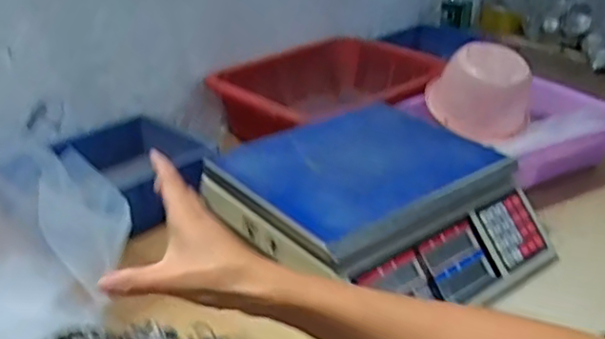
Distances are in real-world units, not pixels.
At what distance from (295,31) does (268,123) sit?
0.627 metres

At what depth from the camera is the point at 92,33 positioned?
830mm

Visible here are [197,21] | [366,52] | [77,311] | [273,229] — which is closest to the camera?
[77,311]

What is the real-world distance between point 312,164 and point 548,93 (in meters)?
0.466

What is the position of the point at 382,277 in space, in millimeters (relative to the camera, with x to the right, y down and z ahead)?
(76, 103, 595)

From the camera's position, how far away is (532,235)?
2.307 feet

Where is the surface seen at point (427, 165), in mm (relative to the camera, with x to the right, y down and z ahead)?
(142, -5, 714)

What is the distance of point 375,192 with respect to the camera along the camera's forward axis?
0.661 meters

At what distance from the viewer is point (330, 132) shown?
0.755 meters

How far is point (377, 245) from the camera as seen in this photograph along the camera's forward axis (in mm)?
590

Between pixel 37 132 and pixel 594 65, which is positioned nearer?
pixel 37 132

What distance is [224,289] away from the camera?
1.318ft

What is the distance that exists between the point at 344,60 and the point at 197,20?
0.475m

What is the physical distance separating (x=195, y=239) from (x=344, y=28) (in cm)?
113.2

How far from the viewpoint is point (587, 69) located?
1.328 meters

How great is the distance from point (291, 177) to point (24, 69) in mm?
376

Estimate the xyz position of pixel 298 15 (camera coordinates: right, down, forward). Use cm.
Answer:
(-0.8, -34.4, 139.7)

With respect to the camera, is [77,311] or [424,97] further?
[424,97]

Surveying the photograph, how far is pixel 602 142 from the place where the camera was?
0.855m

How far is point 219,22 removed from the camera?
1448 mm

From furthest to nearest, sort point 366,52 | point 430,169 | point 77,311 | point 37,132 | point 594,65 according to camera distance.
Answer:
point 594,65, point 366,52, point 37,132, point 430,169, point 77,311

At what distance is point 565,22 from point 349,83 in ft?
1.863

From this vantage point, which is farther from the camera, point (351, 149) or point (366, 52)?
point (366, 52)
